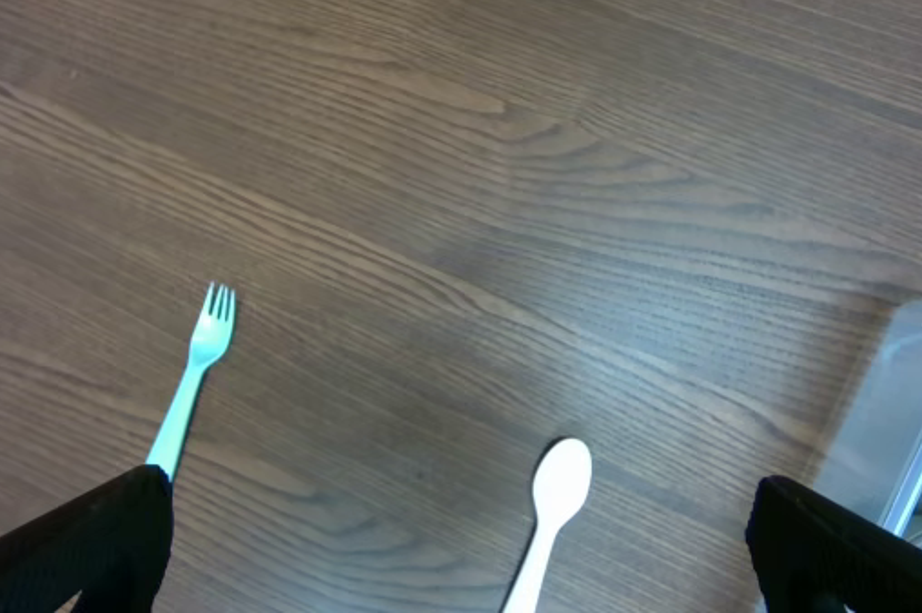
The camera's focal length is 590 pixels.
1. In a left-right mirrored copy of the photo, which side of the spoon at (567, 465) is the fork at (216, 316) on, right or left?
Right.
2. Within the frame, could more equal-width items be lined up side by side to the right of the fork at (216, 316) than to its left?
Yes.
